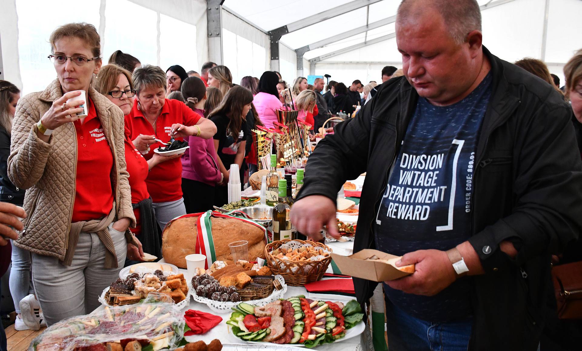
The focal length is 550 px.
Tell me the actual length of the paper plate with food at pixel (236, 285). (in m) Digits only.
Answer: 0.31
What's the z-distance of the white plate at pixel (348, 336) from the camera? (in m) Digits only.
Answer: 1.59
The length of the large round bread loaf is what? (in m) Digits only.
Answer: 0.39
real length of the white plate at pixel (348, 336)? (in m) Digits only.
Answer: 0.39
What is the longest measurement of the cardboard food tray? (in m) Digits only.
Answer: 0.20
